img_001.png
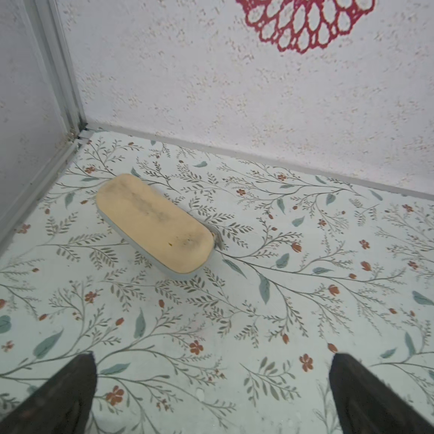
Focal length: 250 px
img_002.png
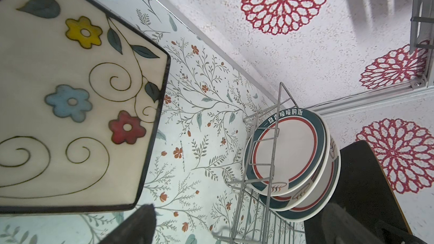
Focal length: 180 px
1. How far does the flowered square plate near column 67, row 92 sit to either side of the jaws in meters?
Centering the tool tip on the flowered square plate near column 67, row 92 calls for a sideways translation of 0.175m left.
